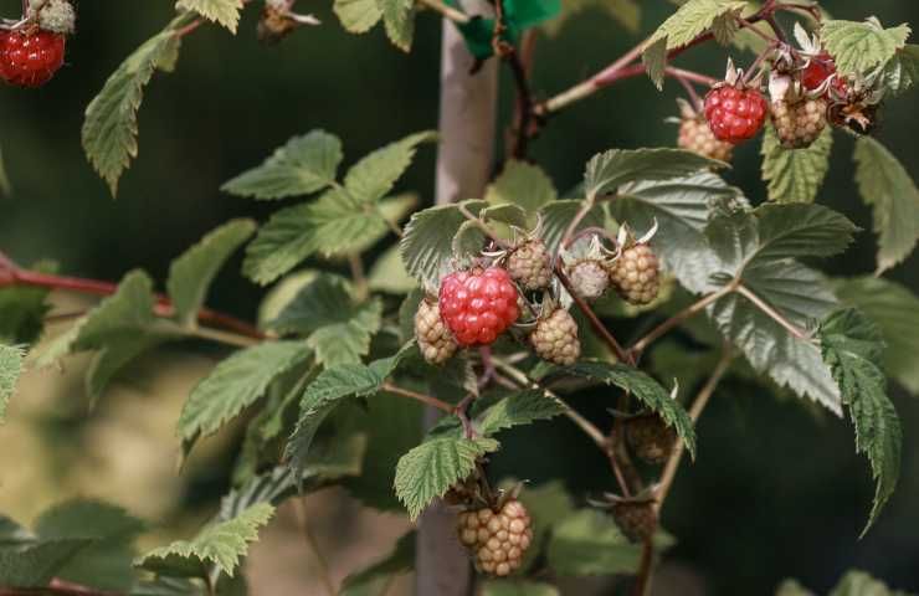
the red ripe raspberry at (478, 304) width across = 2 cm
3D distance between the plant stem at (694, 416) and the leaf stem at (419, 397) = 10 cm
